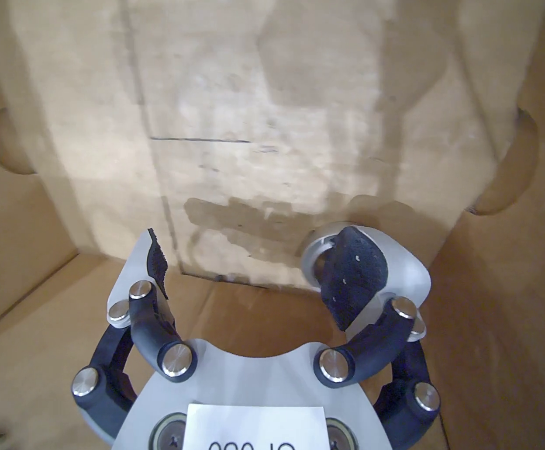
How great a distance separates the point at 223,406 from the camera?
66mm

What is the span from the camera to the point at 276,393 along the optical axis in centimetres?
6.9

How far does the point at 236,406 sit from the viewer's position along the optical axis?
6.6cm

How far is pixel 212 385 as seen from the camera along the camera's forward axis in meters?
0.069

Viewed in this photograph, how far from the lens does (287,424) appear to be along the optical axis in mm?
65

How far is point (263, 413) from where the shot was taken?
0.216 ft

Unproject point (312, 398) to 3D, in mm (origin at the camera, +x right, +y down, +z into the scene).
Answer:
(13, 59, 70)

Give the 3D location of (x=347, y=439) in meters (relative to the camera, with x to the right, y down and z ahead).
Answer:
(0.024, 0.070, 0.065)

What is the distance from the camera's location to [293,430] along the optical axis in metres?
0.064

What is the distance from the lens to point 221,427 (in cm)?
6.2

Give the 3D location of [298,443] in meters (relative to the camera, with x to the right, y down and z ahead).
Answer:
(0.008, 0.068, 0.062)

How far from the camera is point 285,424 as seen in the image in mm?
65
